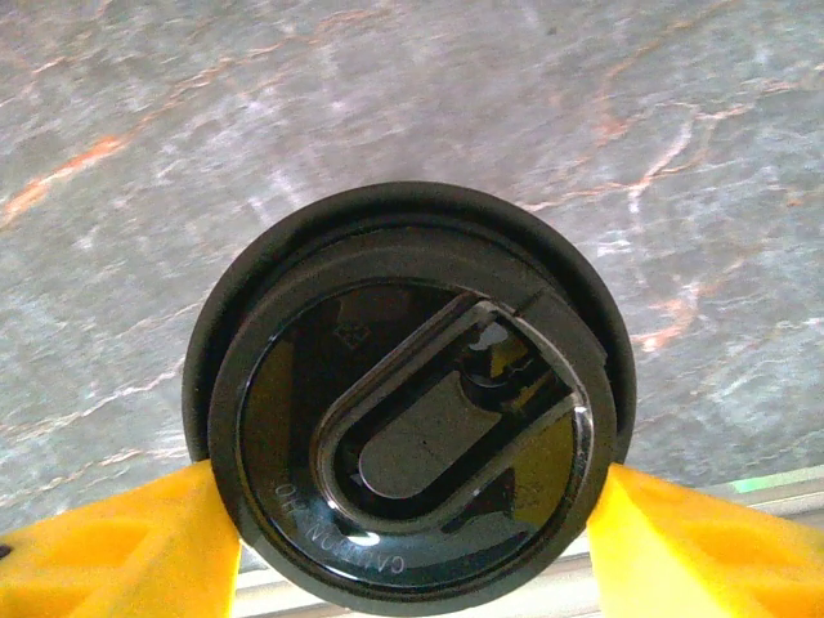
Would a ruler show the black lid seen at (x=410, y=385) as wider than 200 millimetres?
No.
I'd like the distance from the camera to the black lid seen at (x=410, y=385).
It's roughly 8.3 centimetres from the lens.
